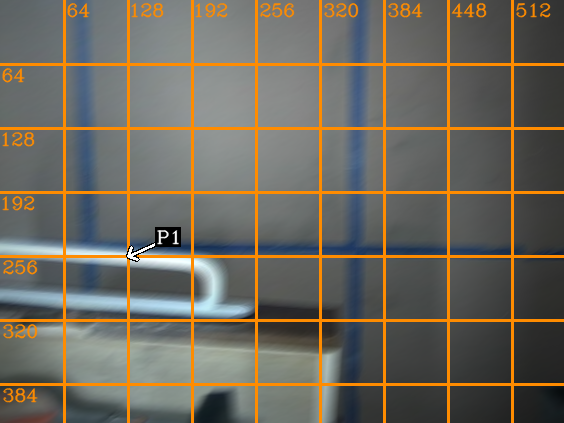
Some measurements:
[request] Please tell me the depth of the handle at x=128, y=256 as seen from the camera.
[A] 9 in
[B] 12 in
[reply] B
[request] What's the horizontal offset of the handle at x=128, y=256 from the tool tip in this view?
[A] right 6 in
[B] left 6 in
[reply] B
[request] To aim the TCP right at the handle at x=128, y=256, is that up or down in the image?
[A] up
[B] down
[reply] A
